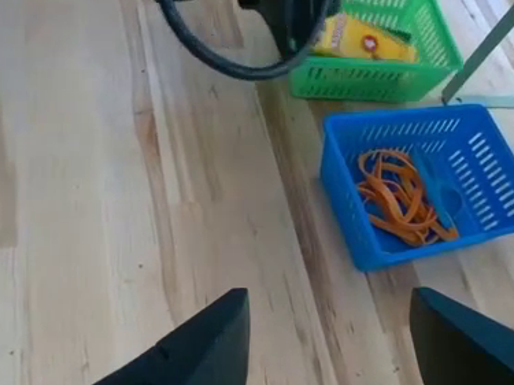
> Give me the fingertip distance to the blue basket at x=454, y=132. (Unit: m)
0.31 meters
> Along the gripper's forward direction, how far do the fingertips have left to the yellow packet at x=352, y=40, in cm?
32 centimeters
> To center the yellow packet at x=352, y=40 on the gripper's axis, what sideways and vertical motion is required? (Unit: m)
0.04 meters to the right, 0.07 meters up
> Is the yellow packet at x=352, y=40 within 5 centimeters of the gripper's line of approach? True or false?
false
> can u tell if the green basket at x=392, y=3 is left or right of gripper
right
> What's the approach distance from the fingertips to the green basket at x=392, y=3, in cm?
38 centimeters
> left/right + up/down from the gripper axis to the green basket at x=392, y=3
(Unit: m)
0.08 meters to the right, 0.11 meters up
